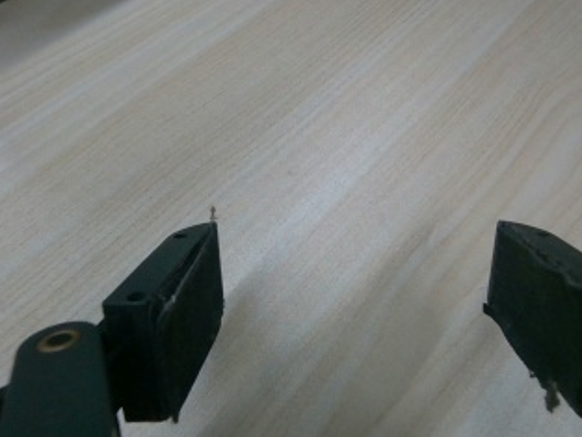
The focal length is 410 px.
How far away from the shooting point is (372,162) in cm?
13.8

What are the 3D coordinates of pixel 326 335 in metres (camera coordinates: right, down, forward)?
(0.010, 0.033, 0.114)

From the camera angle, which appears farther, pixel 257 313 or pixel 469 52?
pixel 469 52

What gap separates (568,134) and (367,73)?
7.9 centimetres

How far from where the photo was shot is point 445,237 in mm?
126

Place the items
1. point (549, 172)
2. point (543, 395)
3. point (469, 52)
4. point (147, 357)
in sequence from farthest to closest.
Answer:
point (469, 52)
point (549, 172)
point (543, 395)
point (147, 357)

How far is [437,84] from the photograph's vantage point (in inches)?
5.99

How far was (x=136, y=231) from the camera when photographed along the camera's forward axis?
12.8cm

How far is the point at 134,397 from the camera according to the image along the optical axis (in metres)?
0.069

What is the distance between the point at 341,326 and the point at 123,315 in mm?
66

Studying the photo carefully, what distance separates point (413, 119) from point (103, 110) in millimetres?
111

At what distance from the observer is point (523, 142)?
0.141 m

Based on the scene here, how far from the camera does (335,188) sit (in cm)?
13.4

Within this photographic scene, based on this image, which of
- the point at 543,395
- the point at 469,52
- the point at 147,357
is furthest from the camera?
the point at 469,52

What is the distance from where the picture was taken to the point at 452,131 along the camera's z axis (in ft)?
0.469

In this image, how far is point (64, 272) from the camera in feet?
0.404

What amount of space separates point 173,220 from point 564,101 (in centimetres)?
15.2

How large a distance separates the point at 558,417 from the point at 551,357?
47mm

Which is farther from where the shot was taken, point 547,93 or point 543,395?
point 547,93

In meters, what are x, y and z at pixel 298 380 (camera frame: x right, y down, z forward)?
(0.002, 0.044, 0.110)

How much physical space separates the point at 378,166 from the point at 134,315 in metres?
0.096

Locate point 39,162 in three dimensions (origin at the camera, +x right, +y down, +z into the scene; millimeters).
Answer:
(-82, -18, 139)

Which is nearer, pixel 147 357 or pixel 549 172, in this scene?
pixel 147 357
